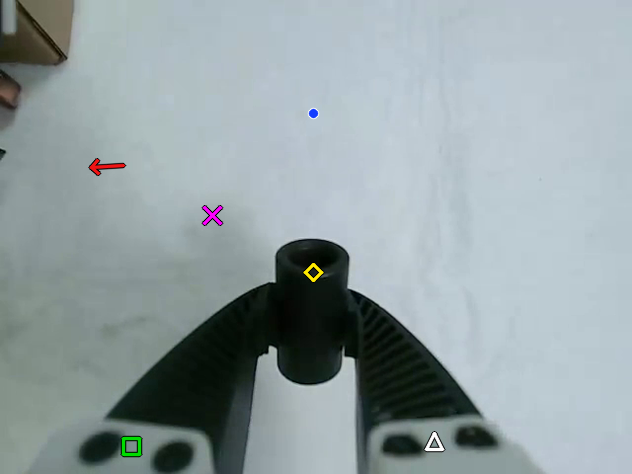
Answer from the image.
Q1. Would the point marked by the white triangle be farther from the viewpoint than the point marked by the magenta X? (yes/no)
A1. No

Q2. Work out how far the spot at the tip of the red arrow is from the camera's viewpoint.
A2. Approximately 0.176m

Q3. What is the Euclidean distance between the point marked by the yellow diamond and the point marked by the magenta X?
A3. Approximately 0.076m

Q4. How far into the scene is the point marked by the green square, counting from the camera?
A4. Approximately 0.071m

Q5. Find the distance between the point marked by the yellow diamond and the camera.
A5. Approximately 0.114m

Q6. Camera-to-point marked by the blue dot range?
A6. Approximately 0.187m

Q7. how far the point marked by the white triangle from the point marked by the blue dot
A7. Approximately 0.144m

